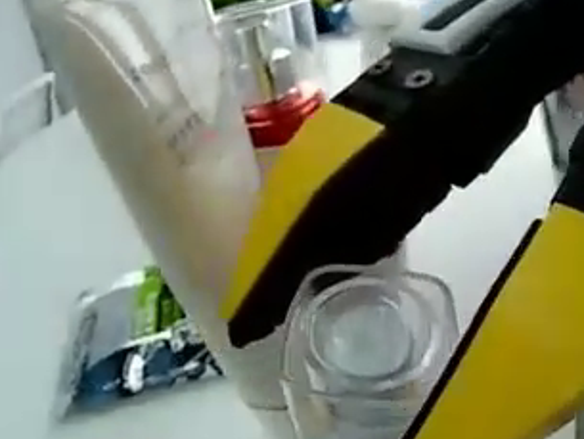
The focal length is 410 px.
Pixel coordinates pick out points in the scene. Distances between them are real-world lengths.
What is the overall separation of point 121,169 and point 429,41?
0.070 metres

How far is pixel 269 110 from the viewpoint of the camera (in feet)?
0.429

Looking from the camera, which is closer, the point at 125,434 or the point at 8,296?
the point at 125,434

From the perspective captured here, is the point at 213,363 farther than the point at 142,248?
No

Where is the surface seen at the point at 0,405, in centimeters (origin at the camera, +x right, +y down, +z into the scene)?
(-21.8, 11.8, 21.5)

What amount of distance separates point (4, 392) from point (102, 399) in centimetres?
10.6

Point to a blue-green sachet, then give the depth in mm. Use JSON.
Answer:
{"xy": [138, 353], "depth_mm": 225}

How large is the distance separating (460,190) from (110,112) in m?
0.277

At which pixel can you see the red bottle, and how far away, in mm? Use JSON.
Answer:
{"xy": [270, 69], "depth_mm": 128}

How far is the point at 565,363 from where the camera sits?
0.111ft

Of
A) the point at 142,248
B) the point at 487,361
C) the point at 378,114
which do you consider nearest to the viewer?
the point at 487,361

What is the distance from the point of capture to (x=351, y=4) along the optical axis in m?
0.706

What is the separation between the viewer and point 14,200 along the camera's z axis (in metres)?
0.555

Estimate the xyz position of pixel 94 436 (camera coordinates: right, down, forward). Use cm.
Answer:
(-11.5, 11.3, 18.4)

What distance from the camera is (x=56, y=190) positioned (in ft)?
1.676

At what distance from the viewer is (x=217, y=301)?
0.362ft

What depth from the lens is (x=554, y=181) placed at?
0.287 meters

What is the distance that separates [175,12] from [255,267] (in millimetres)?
68

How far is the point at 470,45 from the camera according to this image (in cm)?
7.2
